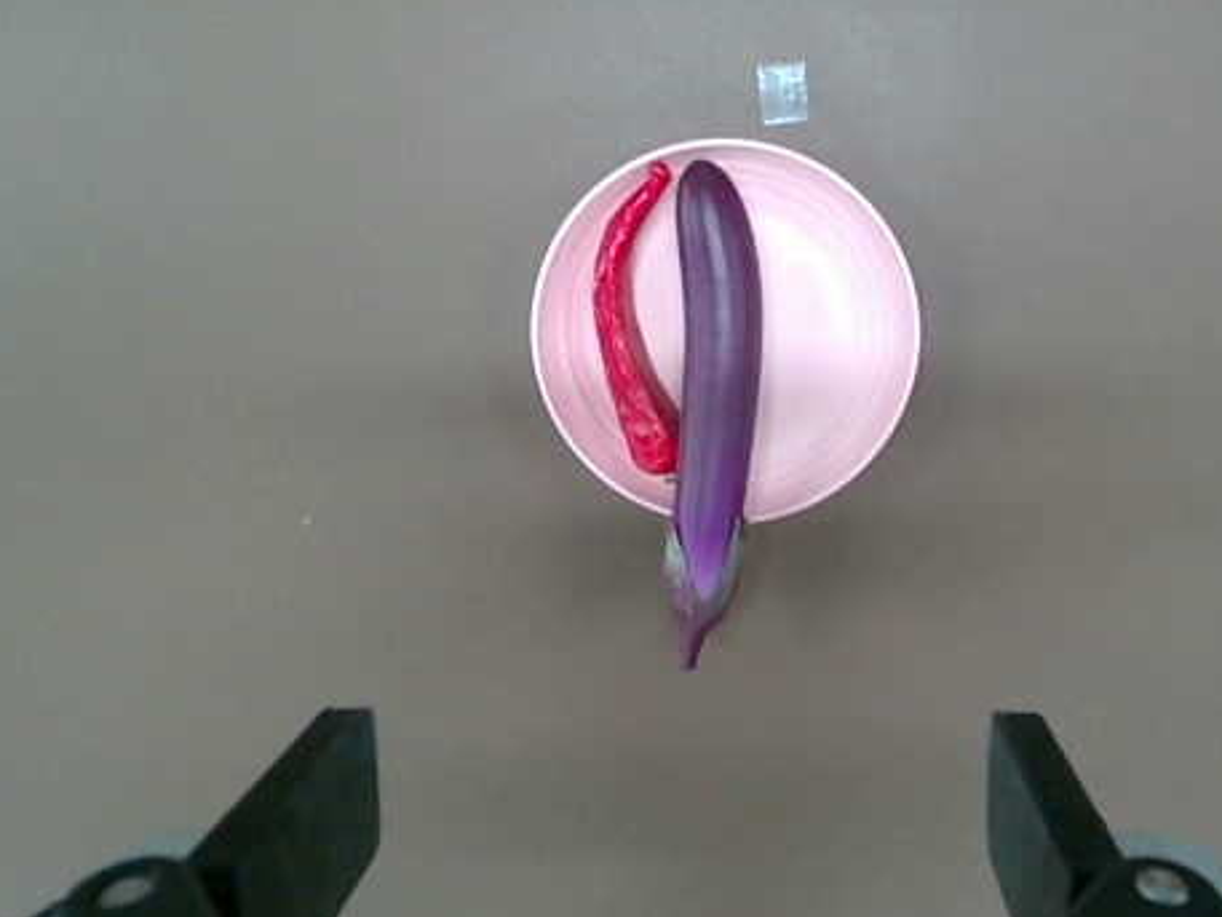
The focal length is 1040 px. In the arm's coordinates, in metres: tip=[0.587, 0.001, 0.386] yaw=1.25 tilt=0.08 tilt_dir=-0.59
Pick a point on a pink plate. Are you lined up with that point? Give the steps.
Pink plate: at (840, 316)
Spot straight below the gripper: (747, 350)
Gap right in the picture ~ 0.048 m
Gap up in the picture ~ 0.011 m
Picture right, in the arm's axes = (cos(yaw), sin(yaw)) = (cos(1.25), sin(1.25)) = (0.315, 0.949)
Picture up, in the arm's axes = (-sin(yaw), cos(yaw)) = (-0.949, 0.315)
Move = gap right * picture right + gap up * picture up = 0.048 * (0.315, 0.949) + 0.011 * (-0.949, 0.315) = (0.005, 0.049) m
Goal = tip + move = (0.587, 0.001) + (0.005, 0.049) = (0.592, 0.050) m
Length of the move = sqrt(0.005**2 + 0.049**2) = 0.049 m
Lined up (within 0.02 m)? 0.049 >= 0.02, so no
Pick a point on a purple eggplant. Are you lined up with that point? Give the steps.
Purple eggplant: at (717, 239)
Spot straight below the gripper: (747, 350)
Gap right in the picture ~ -0.013 m
Gap up in the picture ~ 0.055 m
Picture right, in the arm's axes = (cos(yaw), sin(yaw)) = (cos(1.25), sin(1.25)) = (0.315, 0.949)
Picture up, in the arm's axes = (-sin(yaw), cos(yaw)) = (-0.949, 0.315)
Move = gap right * picture right + gap up * picture up = -0.013 * (0.315, 0.949) + 0.055 * (-0.949, 0.315) = (-0.056, 0.005) m
Goal = tip + move = (0.587, 0.001) + (-0.056, 0.005) = (0.531, 0.006) m
Length of the move = sqrt((-0.056)**2 + 0.005**2) = 0.056 m
Lined up (within 0.02 m)? 0.056 >= 0.02, so no
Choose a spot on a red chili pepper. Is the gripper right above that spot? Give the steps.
Red chili pepper: at (645, 410)
Spot straight below the gripper: (747, 350)
Gap right in the picture ~ -0.053 m
Gap up in the picture ~ -0.033 m
Picture right, in the arm's axes = (cos(yaw), sin(yaw)) = (cos(1.25), sin(1.25)) = (0.315, 0.949)
Picture up, in the arm's axes = (-sin(yaw), cos(yaw)) = (-0.949, 0.315)
Move = gap right * picture right + gap up * picture up = -0.053 * (0.315, 0.949) + (-0.033) * (-0.949, 0.315) = (0.015, -0.061) m
Goal = tip + move = (0.587, 0.001) + (0.015, -0.061) = (0.602, -0.060) m
Length of the move = sqrt(0.015**2 + (-0.061)**2) = 0.063 m
Lined up (within 0.02 m)? 0.063 >= 0.02, so no
